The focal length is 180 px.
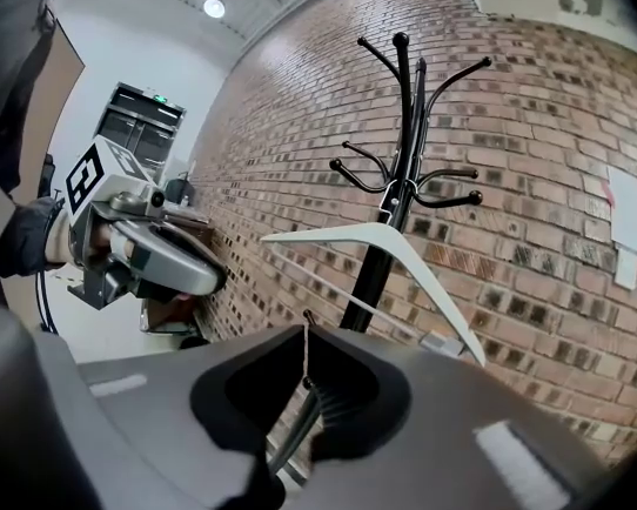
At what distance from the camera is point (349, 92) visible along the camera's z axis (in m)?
0.653

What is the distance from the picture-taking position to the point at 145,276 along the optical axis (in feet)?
0.344

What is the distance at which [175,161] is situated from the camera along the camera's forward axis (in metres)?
3.005

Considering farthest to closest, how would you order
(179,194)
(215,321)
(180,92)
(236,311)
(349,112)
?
(180,92) > (179,194) > (215,321) > (236,311) > (349,112)

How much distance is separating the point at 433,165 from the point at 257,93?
6.284 ft

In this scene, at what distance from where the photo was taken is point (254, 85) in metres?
1.481

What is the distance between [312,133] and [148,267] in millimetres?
928

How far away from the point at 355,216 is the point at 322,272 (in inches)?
9.23

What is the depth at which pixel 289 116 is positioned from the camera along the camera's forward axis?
920 mm

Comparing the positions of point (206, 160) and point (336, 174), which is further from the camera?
point (206, 160)

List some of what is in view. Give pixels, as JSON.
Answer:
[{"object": "hanger", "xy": [383, 243]}]

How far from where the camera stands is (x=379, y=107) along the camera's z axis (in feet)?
1.841

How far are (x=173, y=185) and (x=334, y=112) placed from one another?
241.2cm

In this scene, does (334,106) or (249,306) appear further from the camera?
(249,306)

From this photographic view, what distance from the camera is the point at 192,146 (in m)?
3.099

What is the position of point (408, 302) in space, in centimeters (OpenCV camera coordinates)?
(25.4, 13.6, 47.3)

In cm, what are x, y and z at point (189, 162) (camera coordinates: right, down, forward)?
(-297.1, -211.1, 317.3)

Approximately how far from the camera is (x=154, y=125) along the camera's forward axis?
2.500m
